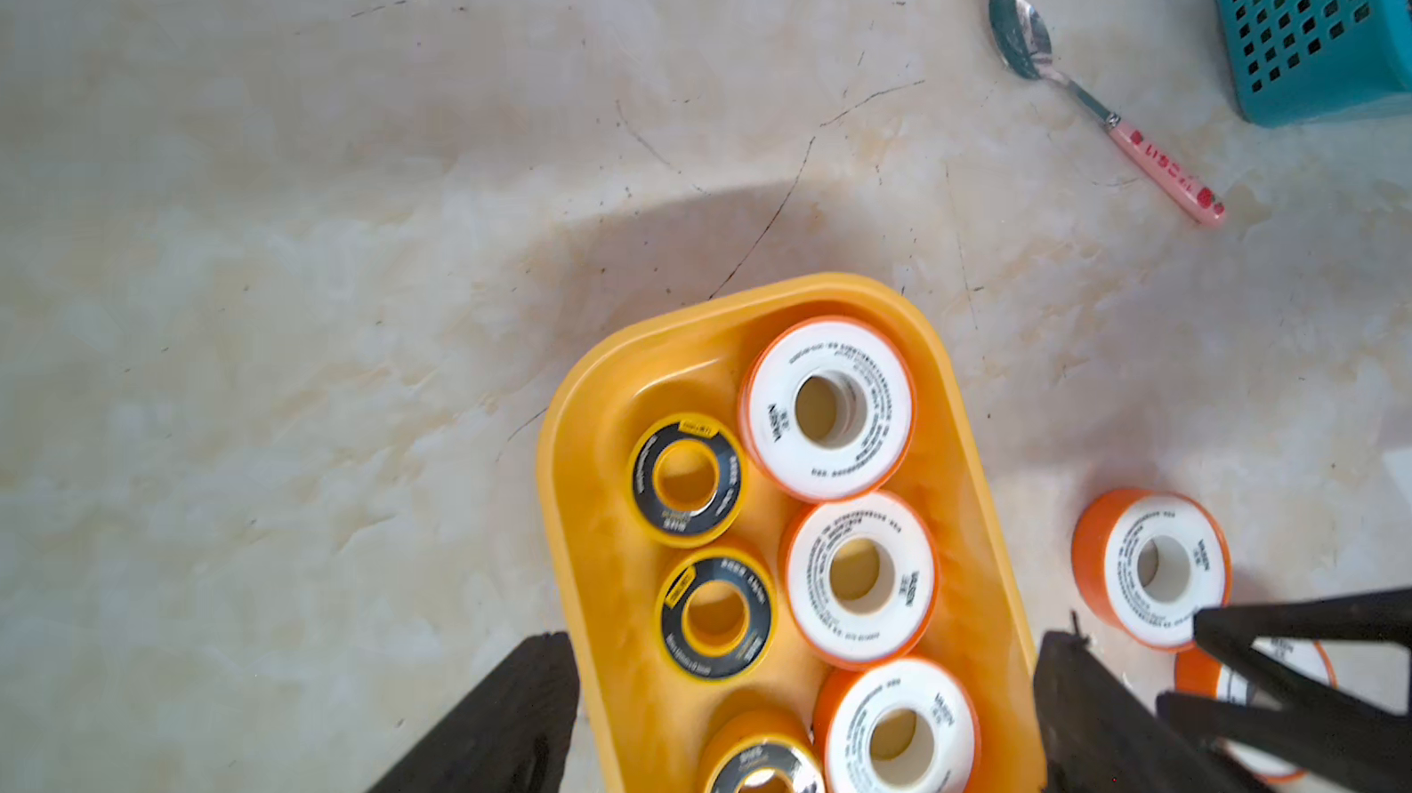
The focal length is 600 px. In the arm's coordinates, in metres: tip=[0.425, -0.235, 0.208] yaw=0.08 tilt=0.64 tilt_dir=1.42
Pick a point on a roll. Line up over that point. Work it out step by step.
Roll: at (827, 393)
Going straight down, the gripper lands at: (724, 524)
Offset right in the image ≈ 0.044 m
Offset up in the image ≈ 0.053 m
Image right, in the arm's axes = (cos(yaw), sin(yaw)) = (cos(0.08), sin(0.08)) = (0.997, 0.080)
Image up, in the arm's axes = (-sin(yaw), cos(yaw)) = (-0.080, 0.997)
Move = offset right · image right + offset up · image up = 0.044 · (0.997, 0.080) + 0.053 · (-0.080, 0.997) = (0.040, 0.056) m
Target = tip + move = (0.425, -0.235) + (0.040, 0.056) = (0.465, -0.179) m
Distance to move = √(0.040² + 0.056²) = 0.069 m
Lined up to begin with (within 0.02 m)? 0.069 ≥ 0.02, so no
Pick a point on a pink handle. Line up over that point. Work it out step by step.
Pink handle: at (1178, 182)
Going straight down, the gripper lands at: (724, 524)
Offset right in the image ≈ 0.246 m
Offset up in the image ≈ 0.164 m
Image right, in the arm's axes = (cos(yaw), sin(yaw)) = (cos(0.08), sin(0.08)) = (0.997, 0.080)
Image up, in the arm's axes = (-sin(yaw), cos(yaw)) = (-0.080, 0.997)
Move = offset right · image right + offset up · image up = 0.246 · (0.997, 0.080) + 0.164 · (-0.080, 0.997) = (0.232, 0.183) m
Target = tip + move = (0.425, -0.235) + (0.232, 0.183) = (0.657, -0.052) m
Distance to move = √(0.232² + 0.183²) = 0.295 m
Lined up to begin with (within 0.02 m)? 0.295 ≥ 0.02, so no
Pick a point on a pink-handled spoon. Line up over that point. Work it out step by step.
Pink-handled spoon: at (1018, 27)
Going straight down, the gripper lands at: (724, 524)
Offset right in the image ≈ 0.152 m
Offset up in the image ≈ 0.238 m
Image right, in the arm's axes = (cos(yaw), sin(yaw)) = (cos(0.08), sin(0.08)) = (0.997, 0.080)
Image up, in the arm's axes = (-sin(yaw), cos(yaw)) = (-0.080, 0.997)
Move = offset right · image right + offset up · image up = 0.152 · (0.997, 0.080) + 0.238 · (-0.080, 0.997) = (0.133, 0.249) m
Target = tip + move = (0.425, -0.235) + (0.133, 0.249) = (0.558, 0.014) m
Distance to move = √(0.133² + 0.249²) = 0.282 m
Lined up to begin with (within 0.02 m)? 0.282 ≥ 0.02, so no
